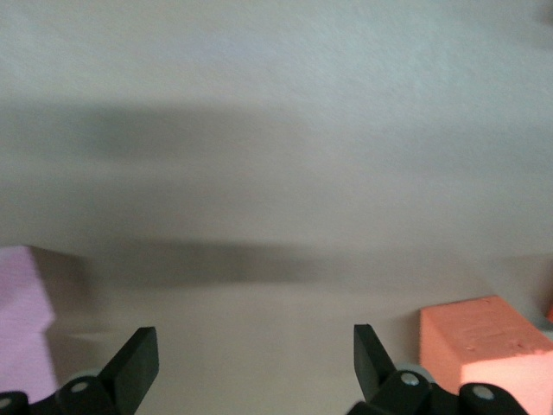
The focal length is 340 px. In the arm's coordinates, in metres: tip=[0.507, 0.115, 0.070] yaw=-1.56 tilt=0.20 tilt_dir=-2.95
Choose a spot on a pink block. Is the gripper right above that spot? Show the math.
Pink block: pixel (22, 321)
Spot straight below the gripper: (257, 260)
Error right in the picture ~ -0.145 m
Error up in the picture ~ -0.020 m
Picture right, in the arm's axes = (cos(yaw), sin(yaw)) = (cos(-1.56), sin(-1.56)) = (0.011, -1.000)
Picture up, in the arm's axes = (-sin(yaw), cos(yaw)) = (1.000, 0.011)
Move = error right * picture right + error up * picture up = -0.145 * (0.011, -1.000) + (-0.020) * (1.000, 0.011) = (-0.022, 0.145) m
New position = tip + move = (0.507, 0.115) + (-0.022, 0.145) = (0.485, 0.260) m
Distance to move = sqrt((-0.022)**2 + 0.145**2) = 0.147 m
Lined up (within 0.02 m)? 0.147 >= 0.02, so no
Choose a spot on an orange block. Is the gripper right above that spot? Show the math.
Orange block: pixel (483, 347)
Spot straight below the gripper: (257, 260)
Error right in the picture ~ 0.148 m
Error up in the picture ~ -0.049 m
Picture right, in the arm's axes = (cos(yaw), sin(yaw)) = (cos(-1.56), sin(-1.56)) = (0.011, -1.000)
Picture up, in the arm's axes = (-sin(yaw), cos(yaw)) = (1.000, 0.011)
Move = error right * picture right + error up * picture up = 0.148 * (0.011, -1.000) + (-0.049) * (1.000, 0.011) = (-0.047, -0.149) m
New position = tip + move = (0.507, 0.115) + (-0.047, -0.149) = (0.460, -0.034) m
Distance to move = sqrt((-0.047)**2 + (-0.149)**2) = 0.156 m
Lined up (within 0.02 m)? 0.156 >= 0.02, so no
